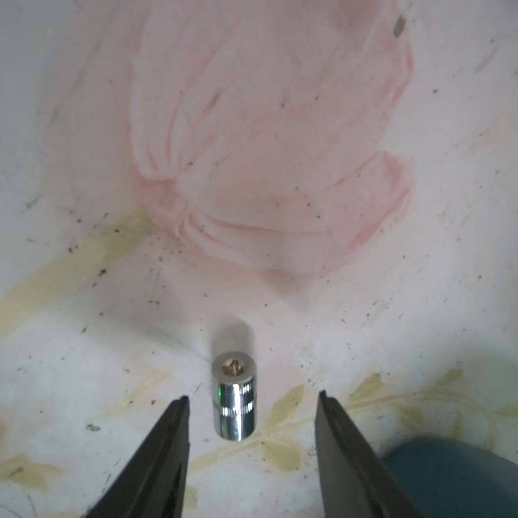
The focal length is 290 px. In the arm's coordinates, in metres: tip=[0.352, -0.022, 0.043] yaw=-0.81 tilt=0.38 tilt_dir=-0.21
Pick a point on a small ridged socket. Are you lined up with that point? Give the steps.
Small ridged socket: pixel (235, 367)
Where the gripper would land: (241, 386)
Error right in the image ≈ -0.001 m
Error up in the image ≈ 0.003 m
Image right, in the arm's axes = (cos(yaw), sin(yaw)) = (cos(-0.81), sin(-0.81)) = (0.689, -0.724)
Image up, in the arm's axes = (-sin(yaw), cos(yaw)) = (0.724, 0.689)
Move = error right · image right + error up · image up = -0.001 · (0.689, -0.724) + 0.003 · (0.724, 0.689) = (0.001, 0.003) m
New position = tip + move = (0.352, -0.022) + (0.001, 0.003) = (0.353, -0.019) m
Length of the move = √(0.001² + 0.003²) = 0.003 m
Lined up (within 0.02 m)? 0.003 < 0.02, so yes
